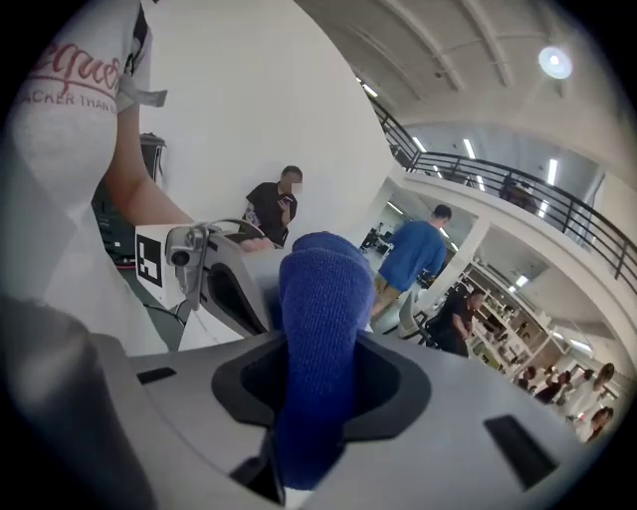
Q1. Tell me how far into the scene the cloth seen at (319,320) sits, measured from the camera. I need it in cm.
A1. 7.4 cm

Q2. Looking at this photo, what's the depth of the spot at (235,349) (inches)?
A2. 2.9 in

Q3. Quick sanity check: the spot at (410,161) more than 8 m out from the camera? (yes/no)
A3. No

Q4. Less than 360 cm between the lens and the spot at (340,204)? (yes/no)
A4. Yes

